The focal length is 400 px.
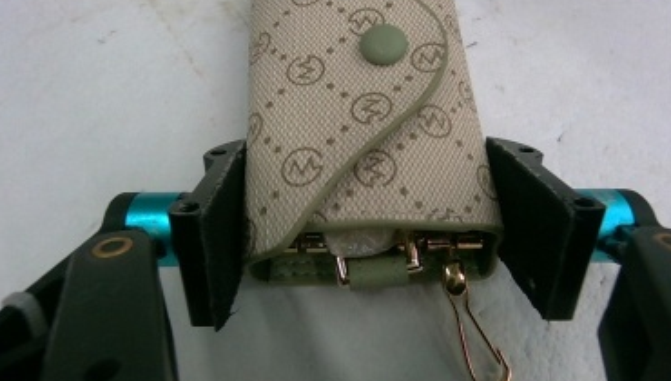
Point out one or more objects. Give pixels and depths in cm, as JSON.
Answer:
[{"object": "beige key pouch", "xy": [359, 109], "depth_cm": 8.5}]

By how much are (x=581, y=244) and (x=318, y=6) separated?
0.251 ft

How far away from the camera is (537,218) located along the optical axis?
0.075 metres

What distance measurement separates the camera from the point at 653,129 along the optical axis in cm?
11.8

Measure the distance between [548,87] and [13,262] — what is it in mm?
157

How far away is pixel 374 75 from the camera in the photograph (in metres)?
0.088

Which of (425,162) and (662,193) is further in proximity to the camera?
(662,193)

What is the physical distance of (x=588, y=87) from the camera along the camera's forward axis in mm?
124

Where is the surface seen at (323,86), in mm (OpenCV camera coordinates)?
(-3, -23, 88)

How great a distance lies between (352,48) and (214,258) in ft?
0.181

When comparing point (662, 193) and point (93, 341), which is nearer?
point (93, 341)

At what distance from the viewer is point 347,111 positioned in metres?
0.085

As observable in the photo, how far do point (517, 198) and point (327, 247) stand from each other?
0.133 ft

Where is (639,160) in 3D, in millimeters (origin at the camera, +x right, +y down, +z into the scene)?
(88, -9, 113)

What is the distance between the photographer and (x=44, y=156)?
0.109m

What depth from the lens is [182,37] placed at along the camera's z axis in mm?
129

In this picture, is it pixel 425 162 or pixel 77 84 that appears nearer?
pixel 425 162

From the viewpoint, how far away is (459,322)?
0.093 meters
